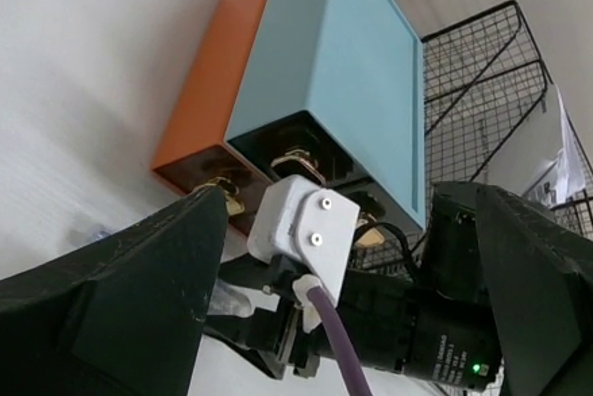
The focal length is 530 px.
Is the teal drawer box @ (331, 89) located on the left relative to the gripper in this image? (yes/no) yes
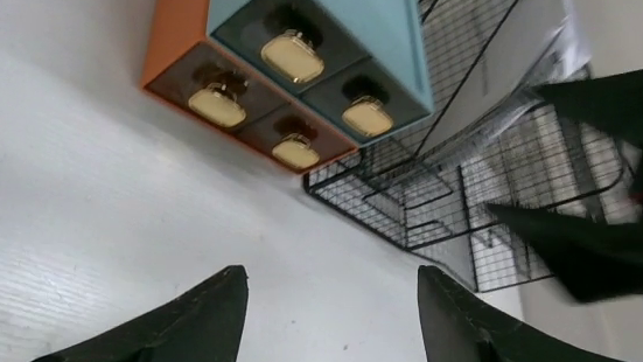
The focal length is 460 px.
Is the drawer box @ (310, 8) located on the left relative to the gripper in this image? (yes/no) yes
